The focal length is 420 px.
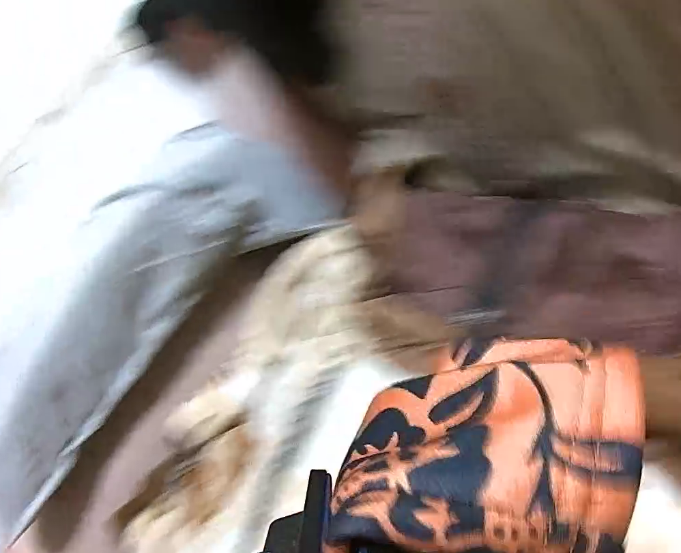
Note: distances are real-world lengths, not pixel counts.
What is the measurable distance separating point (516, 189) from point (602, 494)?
30.9 centimetres

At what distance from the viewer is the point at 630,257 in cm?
20.4

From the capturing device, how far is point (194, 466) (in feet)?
1.36

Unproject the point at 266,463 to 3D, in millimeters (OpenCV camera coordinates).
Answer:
(-70, 171, 357)

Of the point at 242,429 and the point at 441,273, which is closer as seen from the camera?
the point at 441,273

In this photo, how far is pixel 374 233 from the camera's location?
0.39 m

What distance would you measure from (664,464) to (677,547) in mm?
40

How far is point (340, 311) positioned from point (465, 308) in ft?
0.55

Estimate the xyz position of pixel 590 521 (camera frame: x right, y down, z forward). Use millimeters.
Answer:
(55, 49, 67)

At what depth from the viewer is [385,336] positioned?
329 millimetres

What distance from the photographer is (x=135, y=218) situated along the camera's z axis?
419 mm

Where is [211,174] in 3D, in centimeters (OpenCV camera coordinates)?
(-14.0, -11.7, 44.1)

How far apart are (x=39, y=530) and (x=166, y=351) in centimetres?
35.0

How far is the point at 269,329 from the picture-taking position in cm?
45.7

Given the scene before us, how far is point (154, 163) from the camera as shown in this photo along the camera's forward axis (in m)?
0.53

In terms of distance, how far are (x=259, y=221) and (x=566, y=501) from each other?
442 millimetres

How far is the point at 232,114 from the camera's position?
575 mm

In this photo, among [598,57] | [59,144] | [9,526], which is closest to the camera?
[598,57]

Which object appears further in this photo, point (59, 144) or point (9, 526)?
point (59, 144)

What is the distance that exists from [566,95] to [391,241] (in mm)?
199

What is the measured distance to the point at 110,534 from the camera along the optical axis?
41.7 cm

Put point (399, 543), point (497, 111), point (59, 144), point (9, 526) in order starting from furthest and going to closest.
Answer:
point (59, 144)
point (9, 526)
point (497, 111)
point (399, 543)

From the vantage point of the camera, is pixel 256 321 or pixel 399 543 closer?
pixel 399 543
